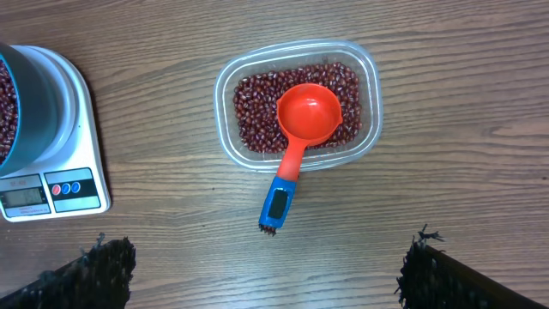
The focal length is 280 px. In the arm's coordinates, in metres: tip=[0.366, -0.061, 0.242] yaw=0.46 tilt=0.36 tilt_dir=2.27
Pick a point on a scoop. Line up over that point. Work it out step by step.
Scoop: at (310, 107)
Going straight down, the gripper lands at: (289, 176)
Gap right in the image ~ 0.019 m
Gap up in the image ~ 0.066 m
Image right, in the arm's axes = (cos(yaw), sin(yaw)) = (cos(0.46), sin(0.46)) = (0.896, 0.444)
Image up, in the arm's axes = (-sin(yaw), cos(yaw)) = (-0.444, 0.896)
Move = gap right * image right + gap up * image up = 0.019 * (0.896, 0.444) + 0.066 * (-0.444, 0.896) = (-0.012, 0.068) m
Target = tip + move = (0.366, -0.061) + (-0.012, 0.068) = (0.354, 0.007) m
Length of the move = sqrt((-0.012)**2 + 0.068**2) = 0.069 m
Lined up to begin with (within 0.02 m)? 0.069 >= 0.02, so no
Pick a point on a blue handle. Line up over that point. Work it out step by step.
Blue handle: at (277, 204)
Going straight down, the gripper lands at: (289, 176)
Gap right in the image ~ -0.010 m
Gap up in the image ~ -0.025 m
Image right, in the arm's axes = (cos(yaw), sin(yaw)) = (cos(0.46), sin(0.46)) = (0.896, 0.444)
Image up, in the arm's axes = (-sin(yaw), cos(yaw)) = (-0.444, 0.896)
Move = gap right * image right + gap up * image up = -0.010 * (0.896, 0.444) + (-0.025) * (-0.444, 0.896) = (0.002, -0.027) m
Target = tip + move = (0.366, -0.061) + (0.002, -0.027) = (0.368, -0.088) m
Length of the move = sqrt(0.002**2 + (-0.027)**2) = 0.027 m
Lined up to begin with (within 0.02 m)? 0.027 >= 0.02, so no
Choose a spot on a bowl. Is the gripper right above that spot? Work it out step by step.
Bowl: at (286, 56)
Going straight down, the gripper lands at: (289, 176)
Gap right in the image ~ -0.004 m
Gap up in the image ~ 0.114 m
Image right, in the arm's axes = (cos(yaw), sin(yaw)) = (cos(0.46), sin(0.46)) = (0.896, 0.444)
Image up, in the arm's axes = (-sin(yaw), cos(yaw)) = (-0.444, 0.896)
Move = gap right * image right + gap up * image up = -0.004 * (0.896, 0.444) + 0.114 * (-0.444, 0.896) = (-0.054, 0.100) m
Target = tip + move = (0.366, -0.061) + (-0.054, 0.100) = (0.312, 0.039) m
Length of the move = sqrt((-0.054)**2 + 0.100**2) = 0.114 m
Lined up (within 0.02 m)? 0.114 >= 0.02, so no
